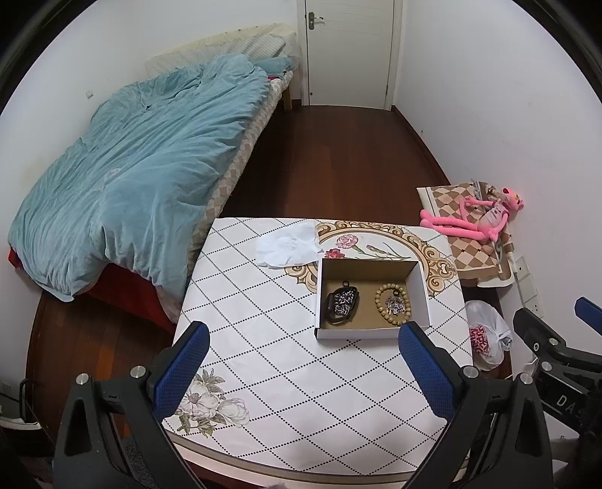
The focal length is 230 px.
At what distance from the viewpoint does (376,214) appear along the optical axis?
1139 mm

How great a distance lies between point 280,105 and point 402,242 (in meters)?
2.197

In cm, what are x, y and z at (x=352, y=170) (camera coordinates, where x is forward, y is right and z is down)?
(134.1, 31.1, -52.4)

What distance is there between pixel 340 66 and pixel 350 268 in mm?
2196

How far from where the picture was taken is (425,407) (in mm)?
287

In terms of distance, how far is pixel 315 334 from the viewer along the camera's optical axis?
349 mm

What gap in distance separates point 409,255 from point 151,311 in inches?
26.21

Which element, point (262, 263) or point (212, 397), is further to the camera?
point (262, 263)

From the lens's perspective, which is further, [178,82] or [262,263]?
[178,82]

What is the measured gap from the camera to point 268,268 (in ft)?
1.492

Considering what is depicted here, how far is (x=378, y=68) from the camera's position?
1.572 m

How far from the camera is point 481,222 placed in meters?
0.732

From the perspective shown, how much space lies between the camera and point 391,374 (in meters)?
0.329

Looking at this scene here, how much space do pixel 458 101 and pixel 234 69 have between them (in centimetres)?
135.0

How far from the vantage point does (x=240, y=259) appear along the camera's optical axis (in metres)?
0.468

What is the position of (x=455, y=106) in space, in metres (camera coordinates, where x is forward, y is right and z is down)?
(0.912, 0.895, -0.871)

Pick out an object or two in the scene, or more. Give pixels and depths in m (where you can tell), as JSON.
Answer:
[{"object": "blue duvet", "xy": [132, 181], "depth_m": 0.384}, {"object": "patterned table", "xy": [286, 376], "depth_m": 0.338}, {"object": "crumpled white tissue", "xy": [288, 246], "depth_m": 0.471}, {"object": "open cardboard box", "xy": [421, 290], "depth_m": 0.346}, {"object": "wooden bead bracelet", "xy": [393, 301]}]

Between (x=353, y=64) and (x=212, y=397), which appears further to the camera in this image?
(x=353, y=64)
